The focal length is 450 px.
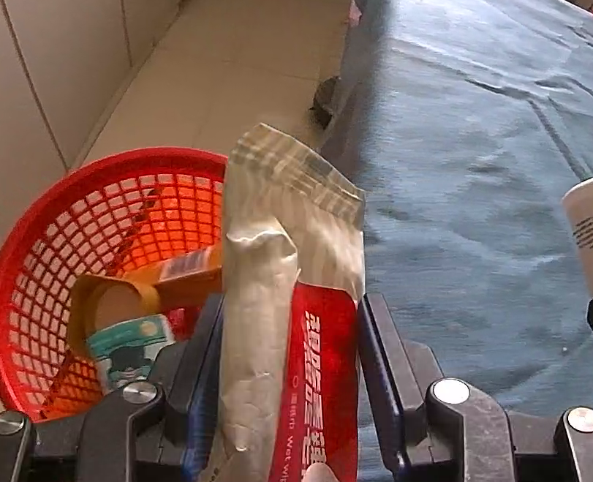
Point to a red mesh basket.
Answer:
[65, 281]

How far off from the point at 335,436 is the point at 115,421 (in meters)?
0.054

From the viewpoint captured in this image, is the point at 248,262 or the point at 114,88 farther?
the point at 114,88

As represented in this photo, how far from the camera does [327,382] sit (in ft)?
0.340

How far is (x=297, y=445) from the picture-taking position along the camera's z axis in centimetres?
9.0

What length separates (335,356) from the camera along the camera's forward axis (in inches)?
4.26

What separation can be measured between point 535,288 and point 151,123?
112.6 cm

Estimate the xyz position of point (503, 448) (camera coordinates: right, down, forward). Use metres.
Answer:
(0.035, 0.036, 0.065)

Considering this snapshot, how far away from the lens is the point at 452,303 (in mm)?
258

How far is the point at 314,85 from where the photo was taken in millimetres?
1328

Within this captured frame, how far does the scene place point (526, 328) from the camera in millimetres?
259

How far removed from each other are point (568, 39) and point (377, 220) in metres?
0.401

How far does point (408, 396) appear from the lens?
81mm

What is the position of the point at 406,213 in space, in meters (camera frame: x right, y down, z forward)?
(0.070, -0.017, 0.281)

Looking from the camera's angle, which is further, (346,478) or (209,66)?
(209,66)

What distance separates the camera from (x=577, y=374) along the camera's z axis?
0.816 feet

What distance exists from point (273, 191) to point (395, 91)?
26.9 cm

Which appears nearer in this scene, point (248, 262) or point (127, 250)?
point (248, 262)
